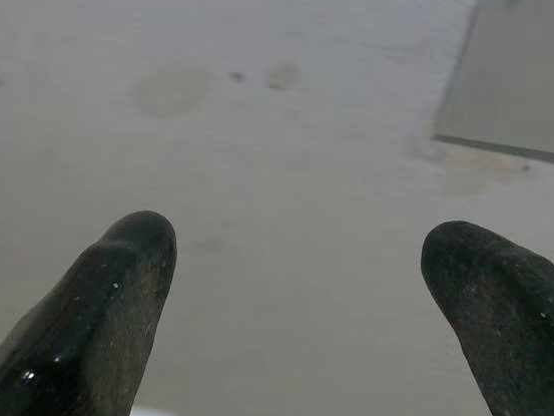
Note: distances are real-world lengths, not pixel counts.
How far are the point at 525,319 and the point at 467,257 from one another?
0.020 meters

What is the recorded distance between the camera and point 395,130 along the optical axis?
36.7cm

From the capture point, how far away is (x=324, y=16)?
1.082 feet

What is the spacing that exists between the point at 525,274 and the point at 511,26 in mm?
323

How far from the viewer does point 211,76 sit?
36.1 centimetres

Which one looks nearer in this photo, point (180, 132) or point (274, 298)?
point (180, 132)

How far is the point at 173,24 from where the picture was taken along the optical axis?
0.344 metres

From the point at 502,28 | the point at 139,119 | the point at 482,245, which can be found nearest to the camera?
the point at 482,245

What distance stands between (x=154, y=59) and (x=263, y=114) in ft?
0.356

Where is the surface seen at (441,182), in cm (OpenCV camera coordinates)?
(15.5, -2.4, 38.6)

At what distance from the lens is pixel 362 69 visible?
0.346 meters

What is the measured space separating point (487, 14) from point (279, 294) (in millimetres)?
331

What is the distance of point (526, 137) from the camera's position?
359 millimetres

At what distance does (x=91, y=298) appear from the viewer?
0.064 metres

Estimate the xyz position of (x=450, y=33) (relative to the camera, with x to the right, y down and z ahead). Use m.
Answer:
(0.140, -0.141, 0.326)

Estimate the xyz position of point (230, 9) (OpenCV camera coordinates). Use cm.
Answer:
(-3.8, -16.5, 33.4)

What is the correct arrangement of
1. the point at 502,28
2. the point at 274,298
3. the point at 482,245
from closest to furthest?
the point at 482,245 → the point at 502,28 → the point at 274,298

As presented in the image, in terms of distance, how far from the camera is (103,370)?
64 mm

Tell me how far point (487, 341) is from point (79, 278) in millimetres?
75

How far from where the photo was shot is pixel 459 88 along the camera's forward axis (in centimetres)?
34.5

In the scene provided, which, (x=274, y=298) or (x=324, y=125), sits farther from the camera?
(x=274, y=298)

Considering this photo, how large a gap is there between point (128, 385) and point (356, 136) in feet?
1.079
